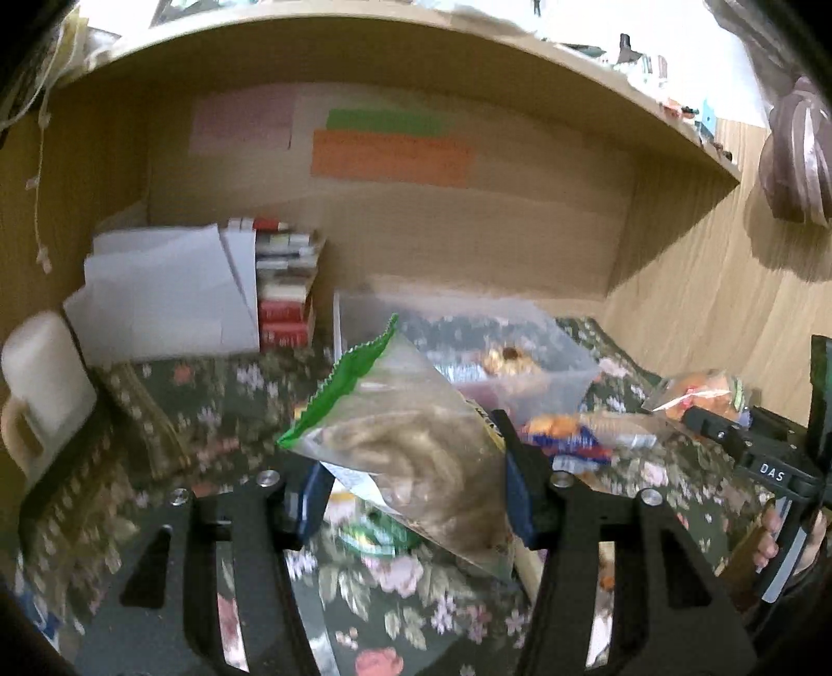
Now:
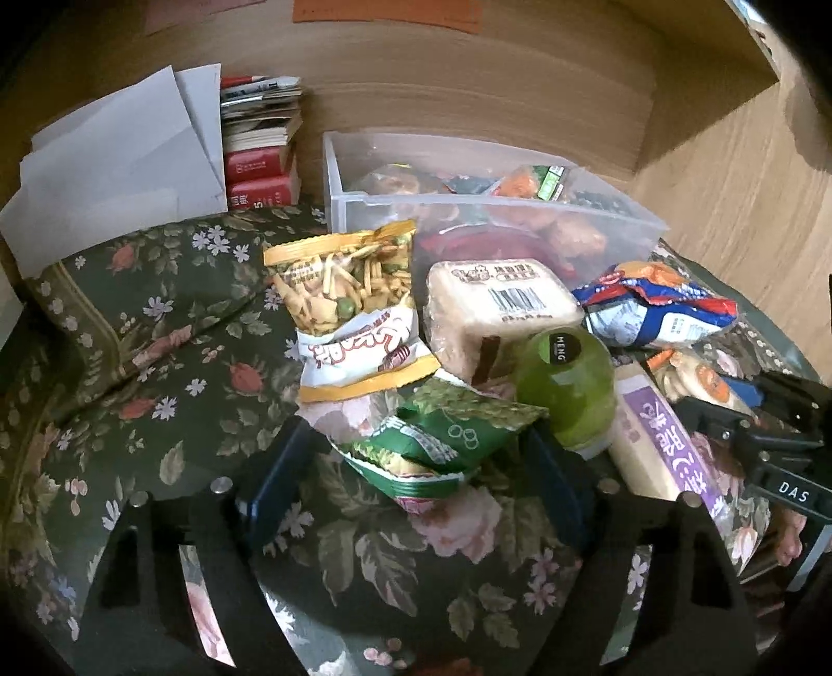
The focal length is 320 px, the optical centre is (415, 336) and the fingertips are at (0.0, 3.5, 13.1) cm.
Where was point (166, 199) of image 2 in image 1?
[213, 329]
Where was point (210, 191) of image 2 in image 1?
[247, 329]
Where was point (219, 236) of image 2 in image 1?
[256, 373]
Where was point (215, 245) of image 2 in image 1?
[253, 381]
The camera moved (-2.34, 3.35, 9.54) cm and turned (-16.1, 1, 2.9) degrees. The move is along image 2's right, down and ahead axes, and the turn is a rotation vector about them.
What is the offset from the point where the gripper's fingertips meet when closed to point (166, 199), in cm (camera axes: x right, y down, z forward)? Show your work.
In image 1: (213, 329)
Lens distortion: too large to triangulate
Depth by eye ≈ 18.0 cm
Right of the camera ≈ -19.9 cm
Down from the camera ≈ -11.0 cm
Offset = (right, down, depth) - fingertips = (-19.9, -11.0, 18.0) - (0.0, 3.5, 13.1) = (-19.9, -14.5, 4.9) cm
Between the fingers? no
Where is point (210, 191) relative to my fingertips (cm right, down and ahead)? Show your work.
In image 1: (247, 329)
Lens distortion: too large to triangulate
Depth by eye ≈ 20.2 cm
Right of the camera ≈ -16.7 cm
Down from the camera ≈ -11.9 cm
Offset = (right, down, depth) - fingertips = (-16.7, -11.9, 20.2) - (0.0, 3.5, 13.1) = (-16.7, -15.4, 7.1) cm
Between the fingers? no
